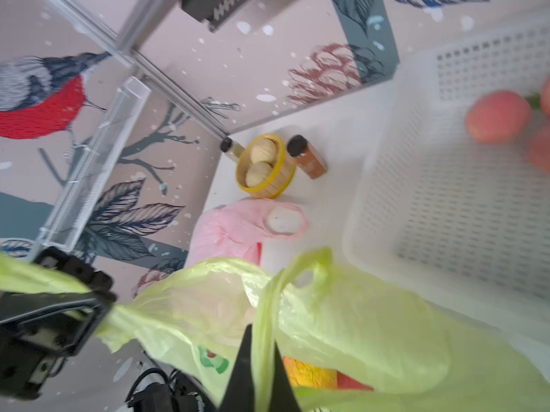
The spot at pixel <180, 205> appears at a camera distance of 32.0 inches.
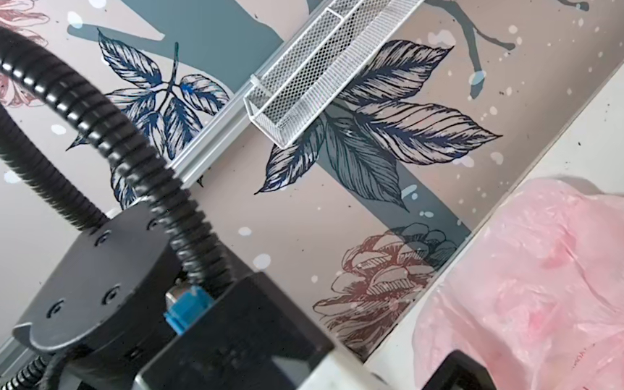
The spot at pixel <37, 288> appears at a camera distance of 27.7 inches.
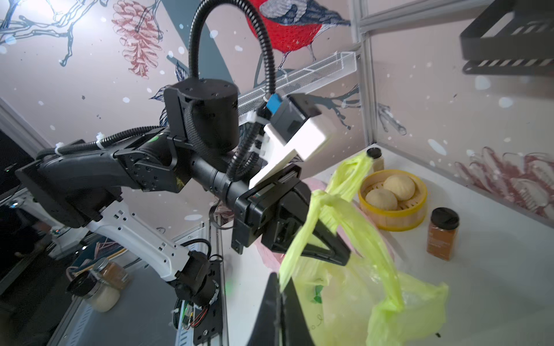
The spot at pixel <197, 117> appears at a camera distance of 7.5 inches.
